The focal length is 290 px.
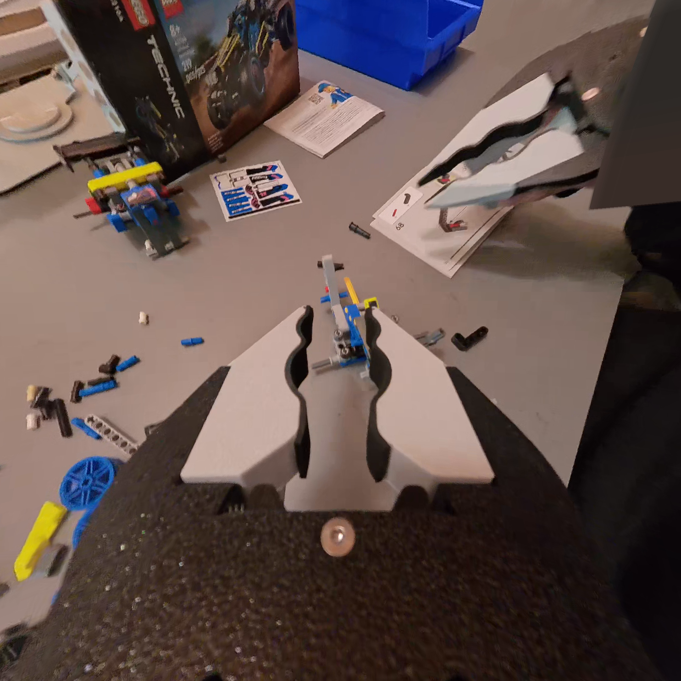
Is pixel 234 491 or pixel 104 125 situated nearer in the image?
pixel 234 491

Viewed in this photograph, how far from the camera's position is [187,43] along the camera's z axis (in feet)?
0.845

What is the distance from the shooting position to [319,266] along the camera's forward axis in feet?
0.911

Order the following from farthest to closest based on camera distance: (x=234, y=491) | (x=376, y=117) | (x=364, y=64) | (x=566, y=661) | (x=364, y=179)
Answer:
(x=364, y=64), (x=376, y=117), (x=364, y=179), (x=234, y=491), (x=566, y=661)

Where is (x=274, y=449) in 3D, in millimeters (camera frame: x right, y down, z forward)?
(-16, 26, 68)

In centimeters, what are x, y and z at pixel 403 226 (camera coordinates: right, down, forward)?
(6.7, -12.3, 30.8)

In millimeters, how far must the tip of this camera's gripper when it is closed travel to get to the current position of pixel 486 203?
187

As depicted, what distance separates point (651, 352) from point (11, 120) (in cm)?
71.1

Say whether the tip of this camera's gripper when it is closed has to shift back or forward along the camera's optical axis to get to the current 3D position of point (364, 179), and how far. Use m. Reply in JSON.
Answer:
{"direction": "forward", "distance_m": 0.189}

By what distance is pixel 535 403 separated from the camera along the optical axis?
0.761 feet

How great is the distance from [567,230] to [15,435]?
534mm

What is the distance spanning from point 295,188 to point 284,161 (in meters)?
0.051

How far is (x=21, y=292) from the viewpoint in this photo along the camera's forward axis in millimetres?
250

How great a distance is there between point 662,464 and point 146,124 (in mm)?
500

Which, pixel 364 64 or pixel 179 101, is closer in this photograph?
pixel 179 101

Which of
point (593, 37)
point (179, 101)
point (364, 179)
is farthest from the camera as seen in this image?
point (364, 179)

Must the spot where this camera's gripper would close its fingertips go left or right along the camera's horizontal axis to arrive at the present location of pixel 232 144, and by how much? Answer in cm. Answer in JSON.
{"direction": "left", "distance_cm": 13.3}

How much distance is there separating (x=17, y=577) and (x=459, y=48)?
2.749 feet

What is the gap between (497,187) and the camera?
0.211 m

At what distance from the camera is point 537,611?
42 millimetres

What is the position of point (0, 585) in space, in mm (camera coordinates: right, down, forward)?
(-194, 140, 163)

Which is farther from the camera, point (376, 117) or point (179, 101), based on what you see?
point (376, 117)

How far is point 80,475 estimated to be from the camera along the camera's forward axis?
181mm

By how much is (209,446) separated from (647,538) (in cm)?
27.2

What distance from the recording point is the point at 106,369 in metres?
0.217

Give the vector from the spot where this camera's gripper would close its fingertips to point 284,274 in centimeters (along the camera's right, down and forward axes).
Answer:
(-5.4, -4.9, 12.2)

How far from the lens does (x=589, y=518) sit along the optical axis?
19.8 cm
